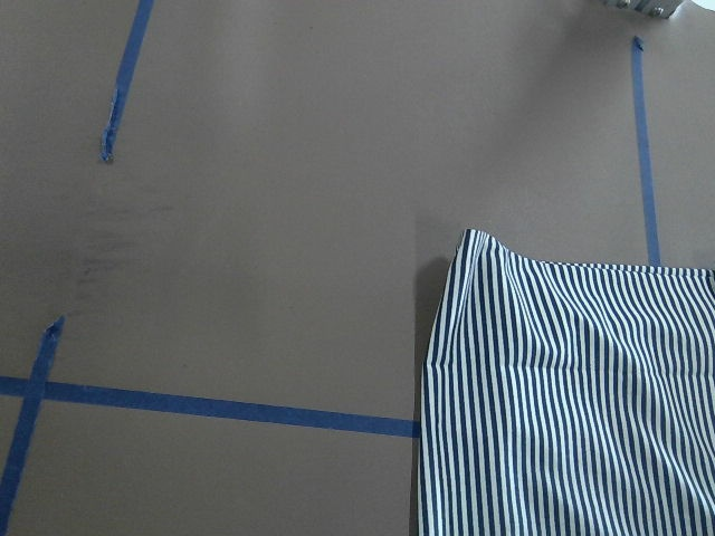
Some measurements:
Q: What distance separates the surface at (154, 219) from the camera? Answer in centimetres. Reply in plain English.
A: 33 centimeters or so.
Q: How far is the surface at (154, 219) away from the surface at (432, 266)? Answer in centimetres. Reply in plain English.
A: The distance is about 19 centimeters.
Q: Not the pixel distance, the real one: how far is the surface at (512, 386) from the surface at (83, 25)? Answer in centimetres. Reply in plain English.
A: Straight line: 39 centimeters.
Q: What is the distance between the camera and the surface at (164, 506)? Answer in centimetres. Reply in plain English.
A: Somewhere near 29 centimeters.
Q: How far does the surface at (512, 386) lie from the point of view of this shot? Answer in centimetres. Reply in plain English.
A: Roughly 33 centimeters.
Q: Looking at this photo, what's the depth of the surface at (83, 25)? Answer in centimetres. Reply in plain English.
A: 37 centimeters or so.
